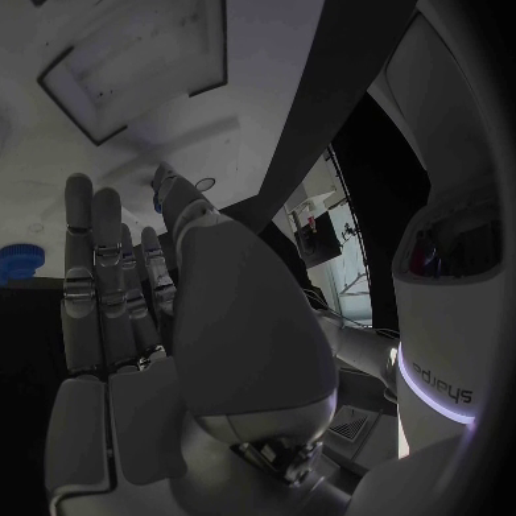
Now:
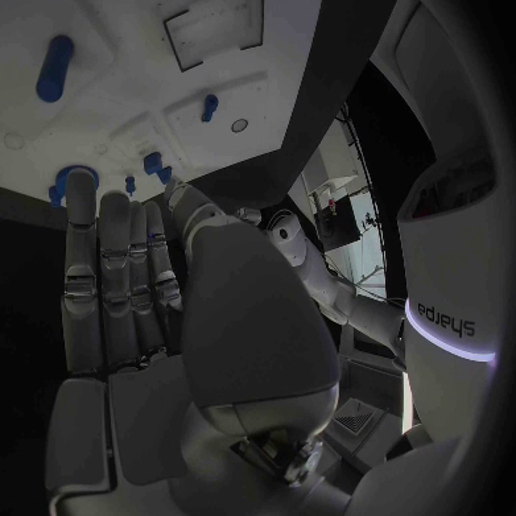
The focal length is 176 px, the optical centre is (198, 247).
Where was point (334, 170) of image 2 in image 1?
[313, 189]
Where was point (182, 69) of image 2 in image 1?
[97, 141]
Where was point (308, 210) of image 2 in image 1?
[288, 230]
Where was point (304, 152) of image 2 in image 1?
[284, 192]
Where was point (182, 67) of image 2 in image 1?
[96, 140]
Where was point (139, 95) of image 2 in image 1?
[59, 173]
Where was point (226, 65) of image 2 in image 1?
[174, 115]
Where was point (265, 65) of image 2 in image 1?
[236, 107]
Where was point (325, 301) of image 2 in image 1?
hidden
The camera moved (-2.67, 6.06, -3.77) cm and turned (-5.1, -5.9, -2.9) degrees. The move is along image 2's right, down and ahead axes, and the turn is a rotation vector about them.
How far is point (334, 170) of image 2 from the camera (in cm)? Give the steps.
Same point in image 1: (313, 189)
Lens distortion: too large to triangulate
Depth ≈ 112.7 cm
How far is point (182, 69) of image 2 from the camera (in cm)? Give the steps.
Same point in image 1: (97, 141)
Lens distortion: too large to triangulate
Depth ≈ 10.8 cm
